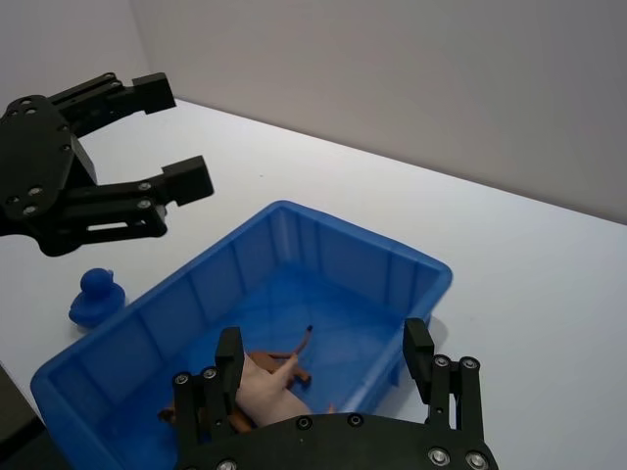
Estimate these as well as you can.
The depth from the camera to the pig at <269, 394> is 9.4 in.
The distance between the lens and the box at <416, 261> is 11.7 in.
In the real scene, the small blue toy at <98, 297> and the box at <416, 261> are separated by 11.2 in, point to point.
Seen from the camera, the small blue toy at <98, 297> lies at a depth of 13.8 in.
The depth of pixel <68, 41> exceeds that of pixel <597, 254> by 12.2 in.
